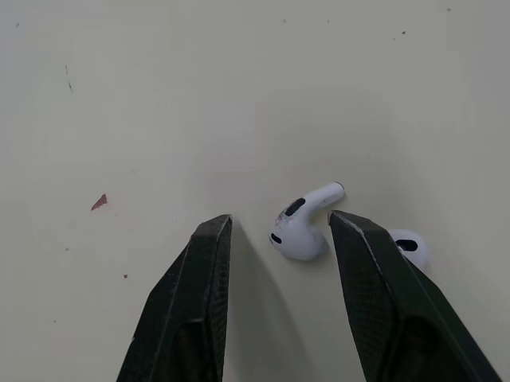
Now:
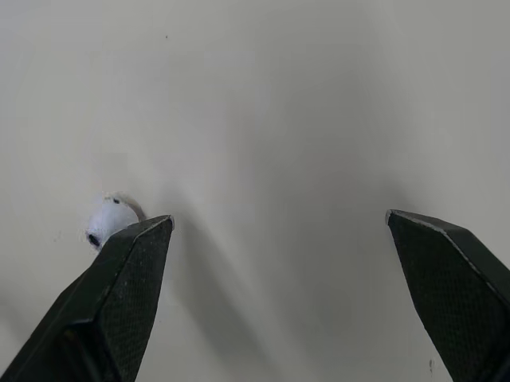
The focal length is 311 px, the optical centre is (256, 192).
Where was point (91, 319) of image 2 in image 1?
on the gripper
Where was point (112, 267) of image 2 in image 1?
on the gripper
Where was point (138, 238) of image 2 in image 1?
on the gripper
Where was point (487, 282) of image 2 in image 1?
on the gripper
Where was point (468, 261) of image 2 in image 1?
on the gripper
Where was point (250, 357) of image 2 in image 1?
out of view
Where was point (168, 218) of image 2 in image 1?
on the gripper
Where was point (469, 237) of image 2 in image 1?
on the gripper
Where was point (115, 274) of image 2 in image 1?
on the gripper
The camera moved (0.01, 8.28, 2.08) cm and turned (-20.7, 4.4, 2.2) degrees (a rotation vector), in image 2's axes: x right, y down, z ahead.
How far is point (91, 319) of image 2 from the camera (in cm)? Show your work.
Match in image 1: it moves with the camera, so can't triangulate
Estimated depth ≈ 5.6 cm
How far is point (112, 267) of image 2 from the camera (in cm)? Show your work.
Match in image 1: it moves with the camera, so can't triangulate
Estimated depth ≈ 6.5 cm
